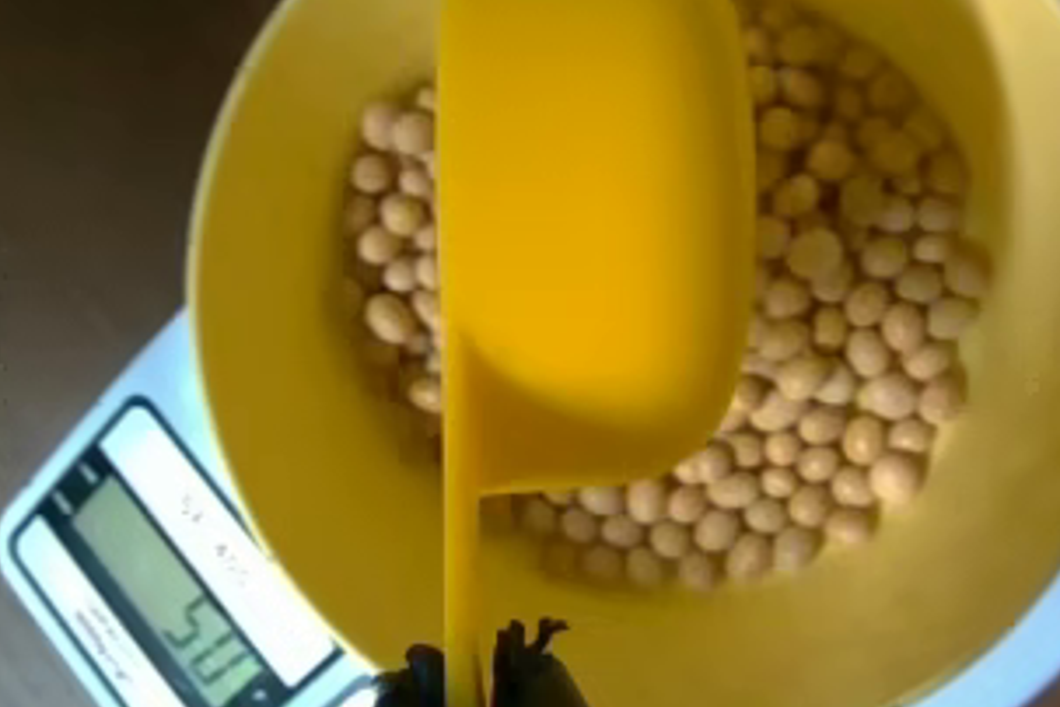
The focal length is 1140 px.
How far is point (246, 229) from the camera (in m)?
0.163
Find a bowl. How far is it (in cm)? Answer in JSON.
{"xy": [739, 673], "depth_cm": 15.4}
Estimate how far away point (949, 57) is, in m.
0.148
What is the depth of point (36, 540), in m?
0.248
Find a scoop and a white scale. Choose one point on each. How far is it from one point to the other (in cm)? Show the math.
Scoop: at (599, 173), depth ~ 10.0 cm
White scale: at (194, 642), depth ~ 23.7 cm
Offset across the image ~ 10.1 cm
Depth offset = 23.7 - 10.0 = 13.7 cm
Straight-line distance = sqrt(offset across the image**2 + depth offset**2) = sqrt(10.1**2 + 13.7**2) = 17.0 cm
